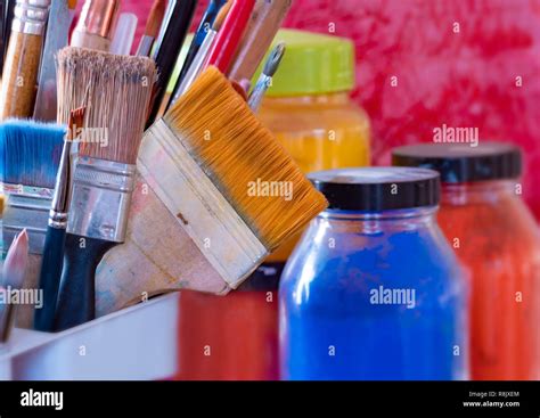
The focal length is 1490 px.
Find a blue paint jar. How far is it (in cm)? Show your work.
Location: (375, 284)
Edge pixels: (366, 377), (384, 167)
Apparent span = √((384 - 366)² + (377 - 167)²) = 211 px
Actual span ≈ 10.3 cm
Depth = focal length · actual span / apparent span = 1490 · 10.3 / 211 = 72.7 cm
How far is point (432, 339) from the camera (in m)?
0.74
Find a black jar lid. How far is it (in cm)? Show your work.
Location: (463, 161)
Edge pixels: (392, 156), (521, 164)
Apparent span = √((521 - 392)² + (164 - 156)²) = 129 px
Actual span ≈ 6.6 cm
Depth = focal length · actual span / apparent span = 1490 · 6.6 / 129 = 76.2 cm
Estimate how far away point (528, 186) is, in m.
0.82
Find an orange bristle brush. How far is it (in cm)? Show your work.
Location: (206, 199)
Edge pixels: (101, 313), (259, 122)
Apparent span = √((259 - 101)² + (313 - 122)²) = 248 px
Actual span ≈ 12.0 cm
Depth = focal length · actual span / apparent span = 1490 · 12.0 / 248 = 72.1 cm
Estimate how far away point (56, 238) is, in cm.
70.5
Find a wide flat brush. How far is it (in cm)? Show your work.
Location: (98, 164)
Edge pixels: (78, 324), (114, 55)
Apparent span = √((114 - 78)² + (324 - 55)²) = 271 px
Actual span ≈ 13.0 cm
Depth = focal length · actual span / apparent span = 1490 · 13.0 / 271 = 71.5 cm
